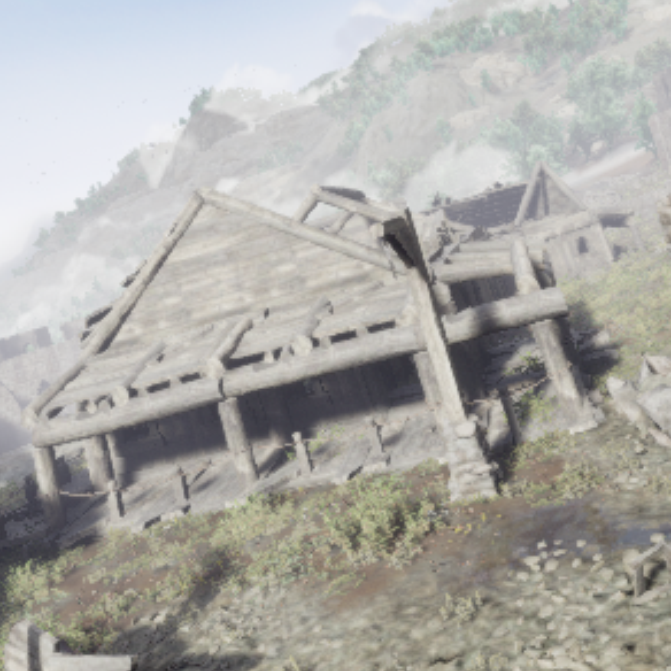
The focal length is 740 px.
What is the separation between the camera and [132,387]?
52.9 feet

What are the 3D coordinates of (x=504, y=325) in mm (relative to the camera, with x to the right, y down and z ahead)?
(3257, -227, 13752)

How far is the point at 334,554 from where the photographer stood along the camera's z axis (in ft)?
38.7

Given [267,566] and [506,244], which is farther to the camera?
[506,244]

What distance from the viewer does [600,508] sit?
33.8ft

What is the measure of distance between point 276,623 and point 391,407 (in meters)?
7.39

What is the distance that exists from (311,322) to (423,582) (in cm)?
675

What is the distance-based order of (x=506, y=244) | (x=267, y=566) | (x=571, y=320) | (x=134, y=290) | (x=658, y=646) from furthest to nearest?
(x=571, y=320) → (x=506, y=244) → (x=134, y=290) → (x=267, y=566) → (x=658, y=646)

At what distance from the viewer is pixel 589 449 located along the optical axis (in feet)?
40.9

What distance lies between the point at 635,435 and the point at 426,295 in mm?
4444

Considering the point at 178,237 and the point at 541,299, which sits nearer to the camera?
the point at 541,299

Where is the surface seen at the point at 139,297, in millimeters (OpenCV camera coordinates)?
(-4650, -992, 18307)

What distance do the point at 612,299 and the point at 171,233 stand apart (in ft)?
42.6

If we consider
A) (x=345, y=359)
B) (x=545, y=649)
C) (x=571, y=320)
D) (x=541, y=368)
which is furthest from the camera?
(x=571, y=320)

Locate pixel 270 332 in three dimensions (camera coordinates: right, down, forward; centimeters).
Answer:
(-134, -13, 1618)

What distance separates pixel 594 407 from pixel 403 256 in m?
5.04

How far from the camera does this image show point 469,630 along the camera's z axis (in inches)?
338

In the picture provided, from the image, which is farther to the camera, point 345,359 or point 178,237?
point 178,237

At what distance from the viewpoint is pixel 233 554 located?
13.0m

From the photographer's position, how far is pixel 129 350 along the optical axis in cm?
1831

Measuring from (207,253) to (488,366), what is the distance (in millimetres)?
7425

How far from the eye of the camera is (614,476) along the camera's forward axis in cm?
1112

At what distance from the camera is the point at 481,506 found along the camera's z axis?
38.4 feet
